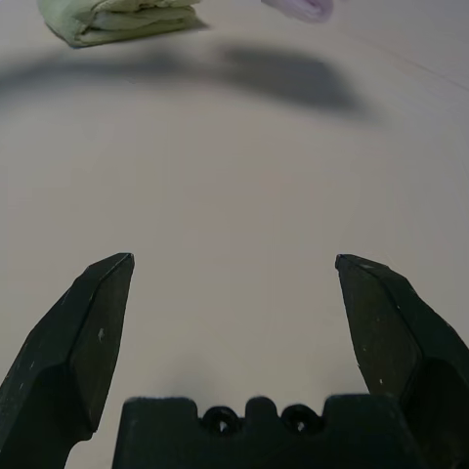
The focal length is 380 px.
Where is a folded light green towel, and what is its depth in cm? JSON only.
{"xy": [120, 21], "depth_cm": 44.3}
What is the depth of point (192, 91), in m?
0.372
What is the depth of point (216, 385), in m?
0.178
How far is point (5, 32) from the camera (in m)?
0.440
